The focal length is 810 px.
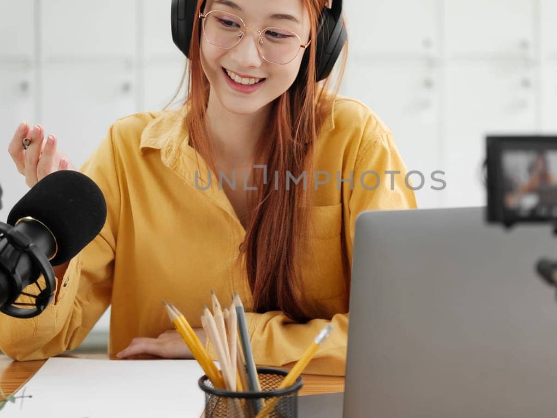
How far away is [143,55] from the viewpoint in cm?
301

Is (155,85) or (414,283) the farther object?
(155,85)

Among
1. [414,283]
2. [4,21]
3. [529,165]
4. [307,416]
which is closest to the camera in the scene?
[529,165]

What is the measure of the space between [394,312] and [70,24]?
8.35ft

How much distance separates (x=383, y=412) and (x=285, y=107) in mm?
802

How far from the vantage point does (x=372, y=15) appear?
2.99m

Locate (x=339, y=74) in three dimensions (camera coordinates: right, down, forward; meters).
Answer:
(0.11, -0.24, 1.42)

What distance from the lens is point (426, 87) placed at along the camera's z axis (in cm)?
305

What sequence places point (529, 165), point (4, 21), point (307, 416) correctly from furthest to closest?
point (4, 21)
point (307, 416)
point (529, 165)

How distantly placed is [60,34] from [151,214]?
5.87ft

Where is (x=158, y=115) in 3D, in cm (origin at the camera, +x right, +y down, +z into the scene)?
(-23, -18, 152)

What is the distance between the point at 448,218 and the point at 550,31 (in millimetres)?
2572

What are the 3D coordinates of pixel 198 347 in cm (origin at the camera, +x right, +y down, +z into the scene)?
(-7, 12, 71)

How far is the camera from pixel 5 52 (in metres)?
2.98

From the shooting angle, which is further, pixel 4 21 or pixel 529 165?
pixel 4 21

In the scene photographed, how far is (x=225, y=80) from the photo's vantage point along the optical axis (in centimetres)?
137

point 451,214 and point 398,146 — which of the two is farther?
point 398,146

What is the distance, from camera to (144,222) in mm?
1409

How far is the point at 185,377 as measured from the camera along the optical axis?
1.04 m

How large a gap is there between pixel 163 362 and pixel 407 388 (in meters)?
0.48

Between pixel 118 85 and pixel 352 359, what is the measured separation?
2469mm

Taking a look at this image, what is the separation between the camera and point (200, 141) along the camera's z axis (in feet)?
4.67

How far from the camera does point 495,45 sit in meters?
3.03
